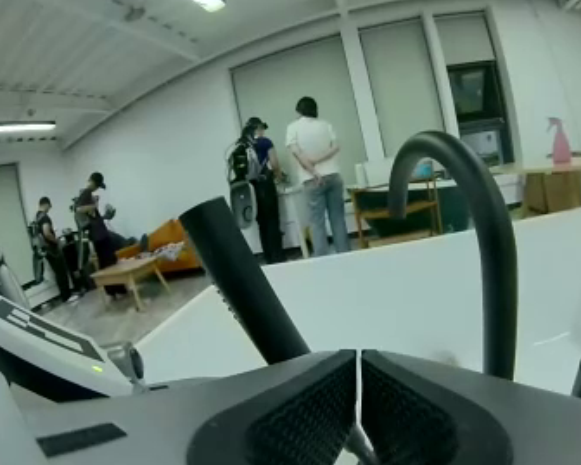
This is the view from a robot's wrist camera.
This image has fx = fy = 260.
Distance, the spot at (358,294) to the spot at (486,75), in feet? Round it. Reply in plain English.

The estimated distance from the spot at (486,75) to the spot at (358,294) is 10 feet.

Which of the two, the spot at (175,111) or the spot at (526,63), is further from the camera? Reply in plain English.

Of the pair the spot at (175,111) and the spot at (526,63), the one farther out is the spot at (175,111).

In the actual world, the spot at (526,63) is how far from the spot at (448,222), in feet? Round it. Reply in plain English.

The actual distance between the spot at (526,63) and the spot at (448,222) is close to 7 feet.

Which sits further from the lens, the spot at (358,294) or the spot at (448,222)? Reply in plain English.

Measured from the camera, the farther of the spot at (448,222) and the spot at (358,294) is the spot at (448,222).

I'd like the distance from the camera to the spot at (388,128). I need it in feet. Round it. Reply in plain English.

In this image, the depth of the spot at (388,128) is roughly 9 feet.

